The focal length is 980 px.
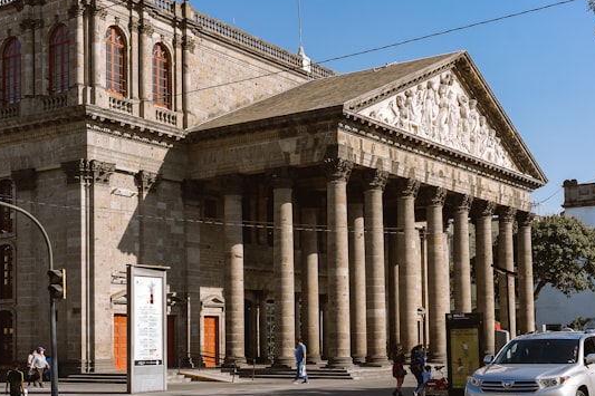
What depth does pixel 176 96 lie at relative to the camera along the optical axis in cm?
4383

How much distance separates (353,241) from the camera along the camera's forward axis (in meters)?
43.7

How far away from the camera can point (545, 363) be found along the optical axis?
1856 centimetres

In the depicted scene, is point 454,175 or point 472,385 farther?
point 454,175

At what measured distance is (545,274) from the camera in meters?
71.9

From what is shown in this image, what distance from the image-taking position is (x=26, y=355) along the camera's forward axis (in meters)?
40.5

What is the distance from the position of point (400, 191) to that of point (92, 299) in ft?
47.2

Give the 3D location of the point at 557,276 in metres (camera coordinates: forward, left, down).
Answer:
(71.49, -19.01, 5.71)

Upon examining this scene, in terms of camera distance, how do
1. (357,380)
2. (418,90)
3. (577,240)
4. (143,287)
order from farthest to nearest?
(577,240) → (418,90) → (357,380) → (143,287)

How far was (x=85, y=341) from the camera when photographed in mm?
38660

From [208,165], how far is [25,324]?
10184mm

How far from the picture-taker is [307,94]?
152 feet

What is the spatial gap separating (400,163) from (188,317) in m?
11.5

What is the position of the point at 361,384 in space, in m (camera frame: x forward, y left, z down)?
(35.57, -2.31, 6.76)

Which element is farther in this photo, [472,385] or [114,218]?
[114,218]

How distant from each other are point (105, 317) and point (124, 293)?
131 centimetres

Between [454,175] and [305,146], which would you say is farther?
[454,175]

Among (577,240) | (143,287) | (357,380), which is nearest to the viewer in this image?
(143,287)

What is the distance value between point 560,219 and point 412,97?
102ft

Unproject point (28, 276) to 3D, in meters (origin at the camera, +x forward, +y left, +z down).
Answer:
(40.79, 11.16, 3.24)

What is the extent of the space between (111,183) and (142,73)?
5.24 m

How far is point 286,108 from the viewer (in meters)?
42.2

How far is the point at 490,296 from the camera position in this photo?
49.2 metres
